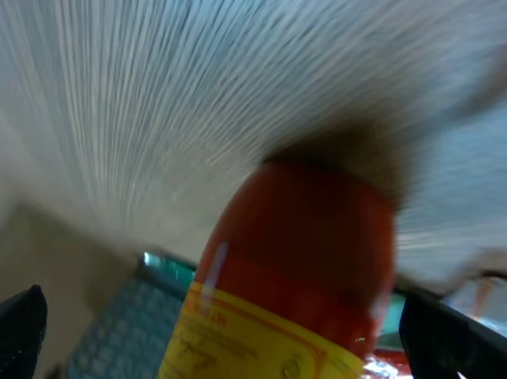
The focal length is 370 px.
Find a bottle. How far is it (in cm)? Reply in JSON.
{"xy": [286, 303], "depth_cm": 9.8}
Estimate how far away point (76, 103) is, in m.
0.17
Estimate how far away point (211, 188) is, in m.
0.19
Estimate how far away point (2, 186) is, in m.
0.71
